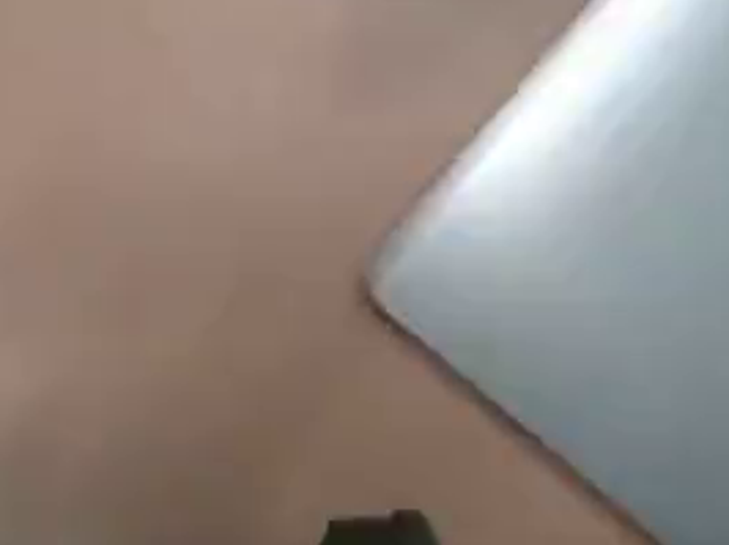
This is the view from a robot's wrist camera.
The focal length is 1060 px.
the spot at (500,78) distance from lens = 12 inches
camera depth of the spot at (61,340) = 12 inches
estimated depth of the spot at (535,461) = 13 inches
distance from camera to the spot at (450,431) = 13 inches
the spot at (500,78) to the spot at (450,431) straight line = 4 inches
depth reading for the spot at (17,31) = 11 inches
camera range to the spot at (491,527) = 13 inches
